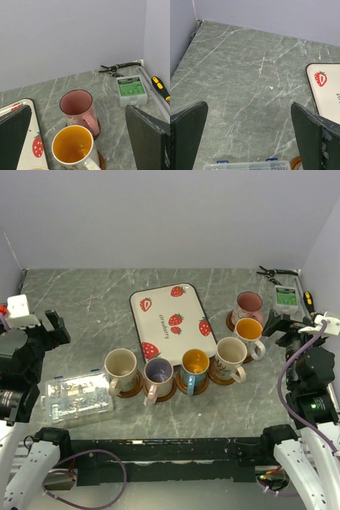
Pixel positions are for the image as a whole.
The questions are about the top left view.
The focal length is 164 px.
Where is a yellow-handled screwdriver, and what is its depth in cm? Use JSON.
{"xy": [163, 87], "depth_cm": 56.4}
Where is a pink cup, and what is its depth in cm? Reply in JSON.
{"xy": [76, 107], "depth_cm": 45.9}
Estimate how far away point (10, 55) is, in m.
0.612
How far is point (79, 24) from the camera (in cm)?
57.4
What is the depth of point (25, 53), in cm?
61.8
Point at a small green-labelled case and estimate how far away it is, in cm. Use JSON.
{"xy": [131, 90], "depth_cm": 52.9}
